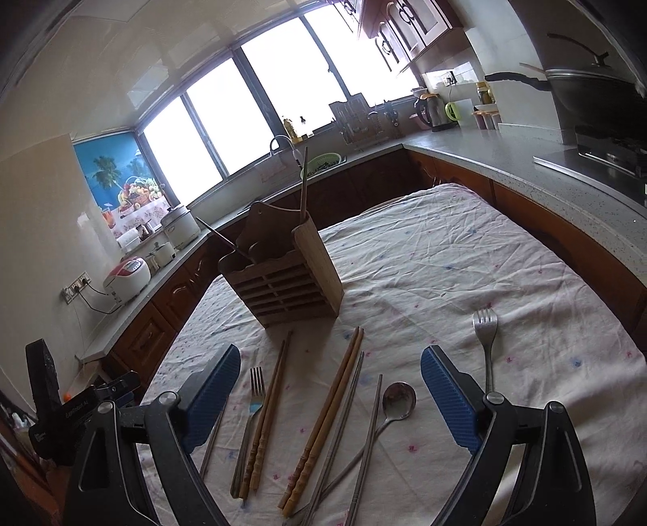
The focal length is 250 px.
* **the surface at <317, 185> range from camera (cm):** 138.9
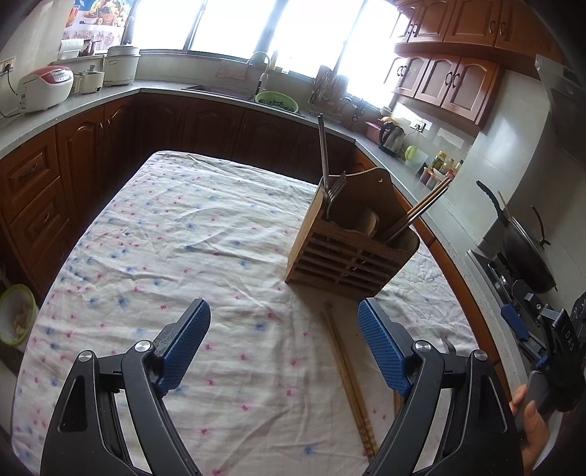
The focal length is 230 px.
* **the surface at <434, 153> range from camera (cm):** 122.5
